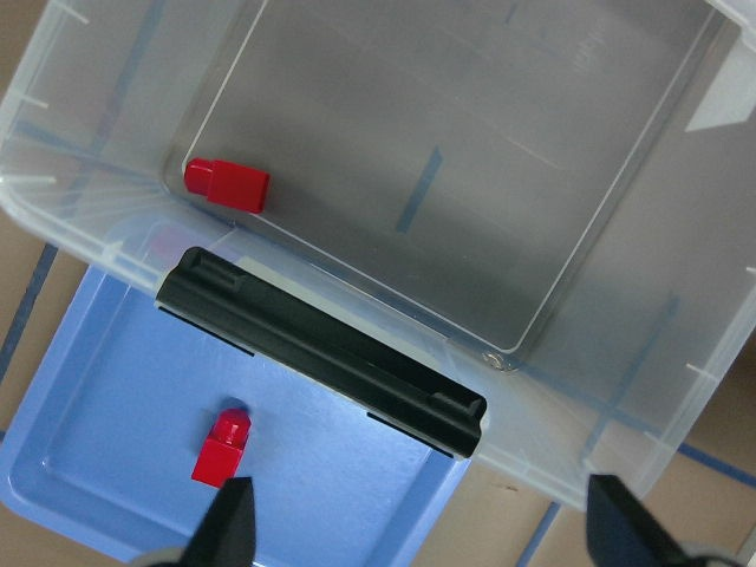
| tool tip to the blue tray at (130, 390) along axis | 28.0 centimeters. |
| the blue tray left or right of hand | Left. |
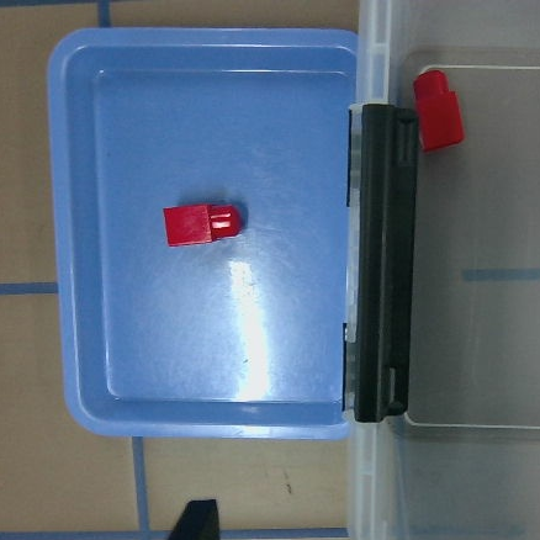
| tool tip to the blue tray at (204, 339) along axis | 34.6 centimeters. |
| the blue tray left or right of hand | Left. |
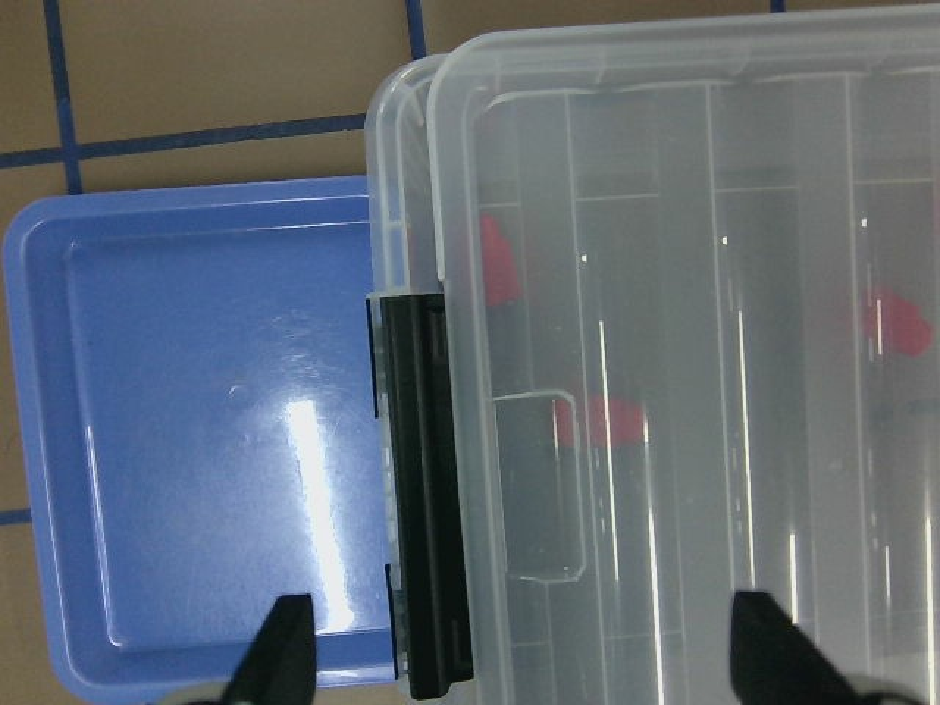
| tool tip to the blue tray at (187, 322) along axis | 30.6 centimeters. |
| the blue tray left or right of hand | Left. |
